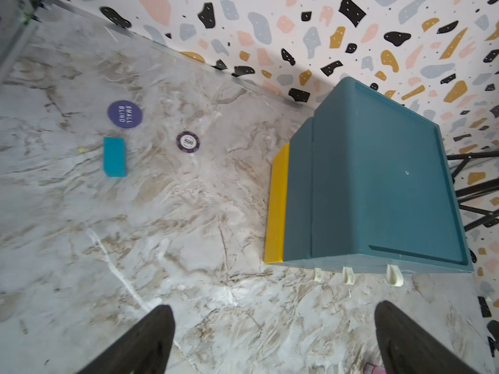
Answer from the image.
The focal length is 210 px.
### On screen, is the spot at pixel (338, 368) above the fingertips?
No.

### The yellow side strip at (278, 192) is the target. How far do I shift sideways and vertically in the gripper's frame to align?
0.008 m right; 0.074 m down.

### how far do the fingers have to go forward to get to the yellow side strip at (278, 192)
Approx. 0.266 m.

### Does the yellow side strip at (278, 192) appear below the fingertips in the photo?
No.

